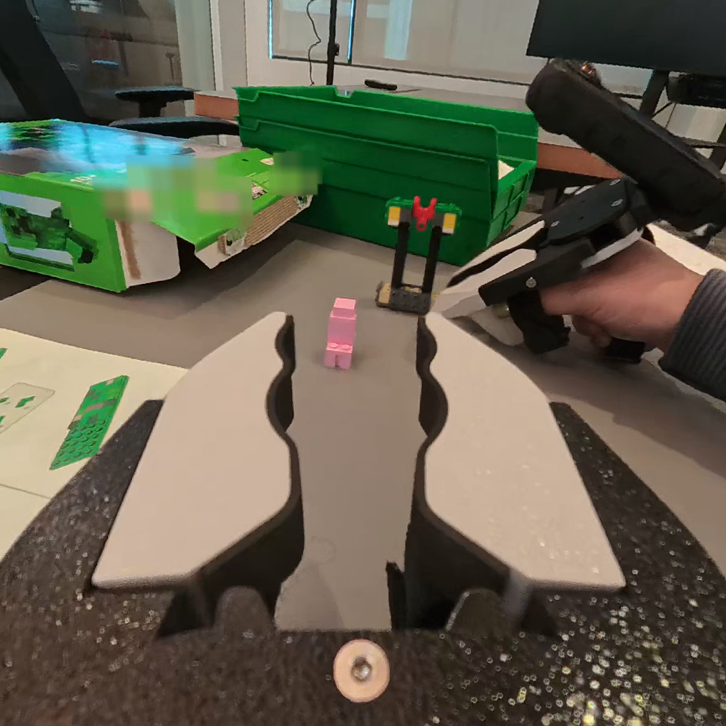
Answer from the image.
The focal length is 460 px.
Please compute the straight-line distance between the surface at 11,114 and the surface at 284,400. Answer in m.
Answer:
3.35 m
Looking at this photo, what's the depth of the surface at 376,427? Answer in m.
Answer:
0.25 m
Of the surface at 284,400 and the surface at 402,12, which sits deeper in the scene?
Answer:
the surface at 402,12
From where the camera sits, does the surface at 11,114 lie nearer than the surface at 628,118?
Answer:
no
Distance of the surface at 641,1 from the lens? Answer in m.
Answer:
2.00 m
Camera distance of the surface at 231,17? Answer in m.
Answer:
3.55 m
